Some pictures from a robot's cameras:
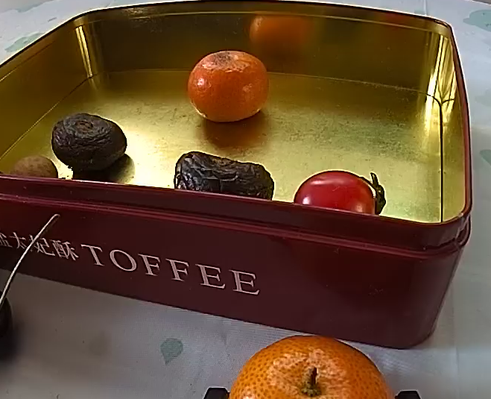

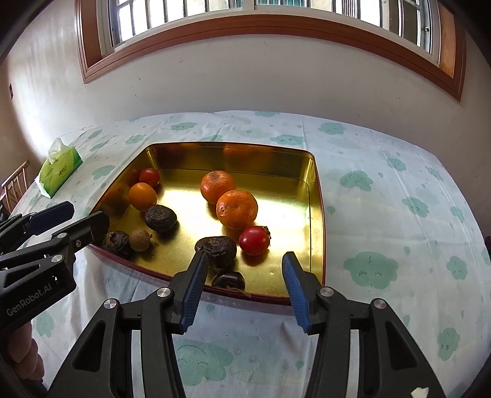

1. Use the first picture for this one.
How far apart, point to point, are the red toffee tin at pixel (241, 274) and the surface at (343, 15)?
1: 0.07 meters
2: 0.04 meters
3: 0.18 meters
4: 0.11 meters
3
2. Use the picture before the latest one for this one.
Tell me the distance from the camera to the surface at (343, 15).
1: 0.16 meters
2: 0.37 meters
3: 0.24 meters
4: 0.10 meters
3
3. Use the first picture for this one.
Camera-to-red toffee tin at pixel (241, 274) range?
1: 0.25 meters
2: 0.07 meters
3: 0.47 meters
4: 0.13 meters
4
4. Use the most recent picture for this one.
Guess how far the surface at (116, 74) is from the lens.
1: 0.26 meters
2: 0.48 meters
2
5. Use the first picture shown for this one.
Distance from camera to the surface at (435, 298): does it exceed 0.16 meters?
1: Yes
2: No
2
